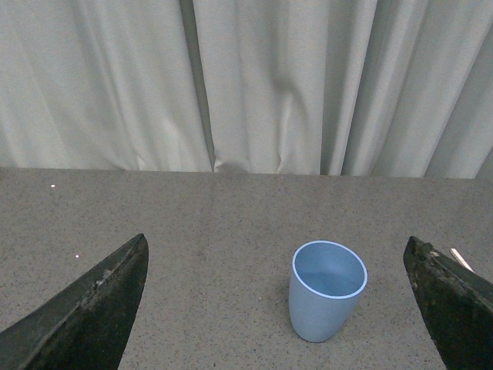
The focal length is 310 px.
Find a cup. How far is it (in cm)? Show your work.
Location: (329, 277)
Edge pixels: (321, 341), (332, 242)
Span in the image = sqrt((332 - 321)^2 + (341 - 242)^2) = 100 px
Real span: about 11.7 cm
Depth = focal length * real span / span in the image = 310 * 11.7 / 100 = 36.3 cm
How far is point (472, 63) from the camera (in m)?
0.565
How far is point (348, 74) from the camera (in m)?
0.559
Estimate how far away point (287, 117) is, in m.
0.597
